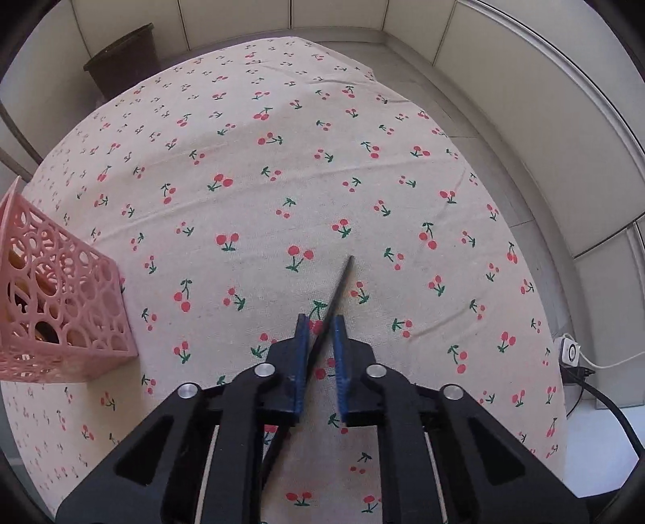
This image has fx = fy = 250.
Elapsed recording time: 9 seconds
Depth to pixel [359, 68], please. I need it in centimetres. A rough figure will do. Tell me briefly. Approximately 27 cm.
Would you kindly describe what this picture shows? A black two-fingered gripper is positioned around a thin dark stick on a table covered with a cherry-print cloth, with a pink perforated basket on the left.
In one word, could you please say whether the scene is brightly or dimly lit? Brightly
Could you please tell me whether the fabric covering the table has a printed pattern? Yes, the fabric has a printed pattern.
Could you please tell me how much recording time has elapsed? The elapsed recording time is 9 seconds.
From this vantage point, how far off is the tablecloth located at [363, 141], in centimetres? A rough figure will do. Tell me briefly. About 17 cm.
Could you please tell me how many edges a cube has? A cube has twelve edges.
